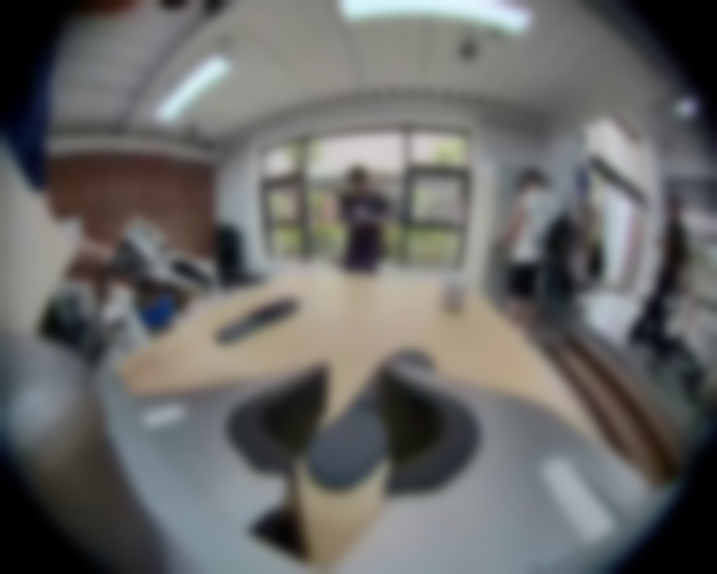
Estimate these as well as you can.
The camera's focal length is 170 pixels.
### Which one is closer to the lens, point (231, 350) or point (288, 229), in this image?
Point (231, 350)

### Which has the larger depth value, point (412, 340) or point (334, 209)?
Point (334, 209)

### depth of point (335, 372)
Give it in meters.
0.28 m

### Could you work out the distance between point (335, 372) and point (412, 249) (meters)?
2.45 m

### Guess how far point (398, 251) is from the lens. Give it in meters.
2.51 m

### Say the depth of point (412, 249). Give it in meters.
2.48 m

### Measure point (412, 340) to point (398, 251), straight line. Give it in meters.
2.27 m

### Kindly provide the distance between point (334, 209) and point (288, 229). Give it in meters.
0.93 m

